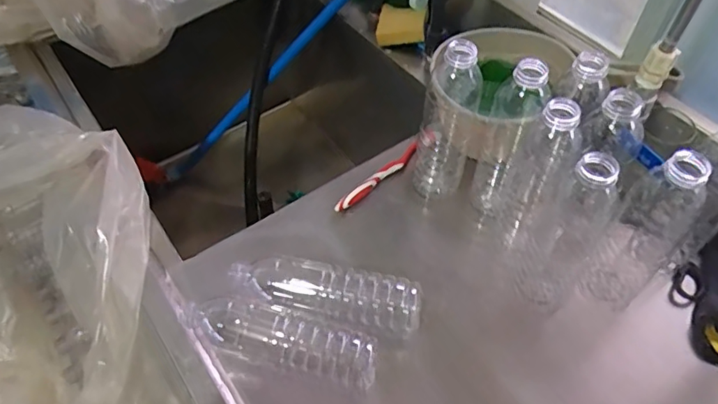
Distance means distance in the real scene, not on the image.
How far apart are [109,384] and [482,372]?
1.386 feet

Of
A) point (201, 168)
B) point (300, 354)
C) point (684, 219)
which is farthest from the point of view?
point (201, 168)

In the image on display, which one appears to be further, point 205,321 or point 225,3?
point 225,3

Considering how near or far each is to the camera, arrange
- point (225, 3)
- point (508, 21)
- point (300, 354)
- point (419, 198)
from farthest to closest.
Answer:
point (225, 3)
point (508, 21)
point (419, 198)
point (300, 354)

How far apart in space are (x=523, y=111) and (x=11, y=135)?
0.69 metres

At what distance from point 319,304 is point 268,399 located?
0.376 ft

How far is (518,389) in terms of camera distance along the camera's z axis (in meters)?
0.58

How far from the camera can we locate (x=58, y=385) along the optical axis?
0.87 metres

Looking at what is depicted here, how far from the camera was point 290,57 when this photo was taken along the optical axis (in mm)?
974

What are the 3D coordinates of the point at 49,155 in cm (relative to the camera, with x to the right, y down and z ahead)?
(-41.5, -6.2, 71.6)

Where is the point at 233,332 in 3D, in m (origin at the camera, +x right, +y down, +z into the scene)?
(-0.133, 0.138, 0.563)

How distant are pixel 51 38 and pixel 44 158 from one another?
30.7 cm

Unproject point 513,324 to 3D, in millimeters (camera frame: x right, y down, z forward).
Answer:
(170, 135, 589)

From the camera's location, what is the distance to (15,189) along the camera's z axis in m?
0.74

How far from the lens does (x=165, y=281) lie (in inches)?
23.83

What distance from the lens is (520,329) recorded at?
0.59 metres

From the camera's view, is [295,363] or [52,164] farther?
[52,164]

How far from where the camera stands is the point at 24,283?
1.02 meters

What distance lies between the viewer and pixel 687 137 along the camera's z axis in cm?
60.7

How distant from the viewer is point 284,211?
0.66m

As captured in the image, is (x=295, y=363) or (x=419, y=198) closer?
(x=295, y=363)

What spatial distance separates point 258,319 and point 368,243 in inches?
6.79

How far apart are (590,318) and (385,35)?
1.752ft
